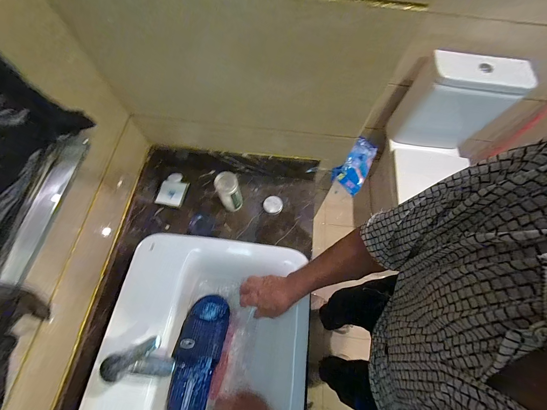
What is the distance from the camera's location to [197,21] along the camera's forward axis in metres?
0.411

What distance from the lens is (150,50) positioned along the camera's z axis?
1.553ft

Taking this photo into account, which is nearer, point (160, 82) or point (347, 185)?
point (160, 82)

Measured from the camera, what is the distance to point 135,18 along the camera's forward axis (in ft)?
1.370

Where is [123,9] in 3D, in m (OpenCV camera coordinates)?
(-0.250, -0.325, 0.406)

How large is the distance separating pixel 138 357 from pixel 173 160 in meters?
0.545

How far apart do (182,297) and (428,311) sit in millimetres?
557

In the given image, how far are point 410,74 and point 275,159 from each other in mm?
850

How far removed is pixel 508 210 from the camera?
0.234 meters

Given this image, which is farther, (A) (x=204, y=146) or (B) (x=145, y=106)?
(A) (x=204, y=146)

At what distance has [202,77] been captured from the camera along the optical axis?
1.706 ft

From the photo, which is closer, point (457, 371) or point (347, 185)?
point (457, 371)

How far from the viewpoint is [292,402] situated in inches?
21.75

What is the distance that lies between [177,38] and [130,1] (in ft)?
0.261

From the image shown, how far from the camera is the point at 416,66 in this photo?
3.477 feet

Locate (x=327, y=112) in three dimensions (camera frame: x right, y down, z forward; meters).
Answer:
(0.132, -0.225, 0.593)

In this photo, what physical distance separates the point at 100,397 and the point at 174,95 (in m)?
0.685

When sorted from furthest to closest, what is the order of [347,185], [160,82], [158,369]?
[347,185], [160,82], [158,369]

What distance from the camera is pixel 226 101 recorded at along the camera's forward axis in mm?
574

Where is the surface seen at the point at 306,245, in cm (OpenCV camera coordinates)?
(10.4, 12.6, 76.1)

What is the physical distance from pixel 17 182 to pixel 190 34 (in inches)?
14.19

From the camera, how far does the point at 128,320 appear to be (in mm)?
579

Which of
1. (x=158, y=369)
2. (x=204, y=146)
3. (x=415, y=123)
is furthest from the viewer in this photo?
(x=415, y=123)
